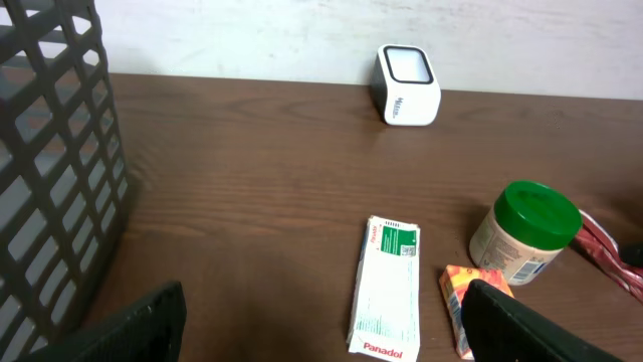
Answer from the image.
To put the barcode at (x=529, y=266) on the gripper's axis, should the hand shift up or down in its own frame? down
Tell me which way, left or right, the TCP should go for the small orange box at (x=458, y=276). right
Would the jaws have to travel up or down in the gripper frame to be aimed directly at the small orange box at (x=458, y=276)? down
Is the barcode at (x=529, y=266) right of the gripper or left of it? right
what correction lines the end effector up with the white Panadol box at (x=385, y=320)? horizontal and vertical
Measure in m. 0.049 to the right, 0.138 down
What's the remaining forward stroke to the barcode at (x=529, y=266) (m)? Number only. 0.156
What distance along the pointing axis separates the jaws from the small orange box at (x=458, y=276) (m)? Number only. 0.151
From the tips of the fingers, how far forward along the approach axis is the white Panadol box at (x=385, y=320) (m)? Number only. 0.111
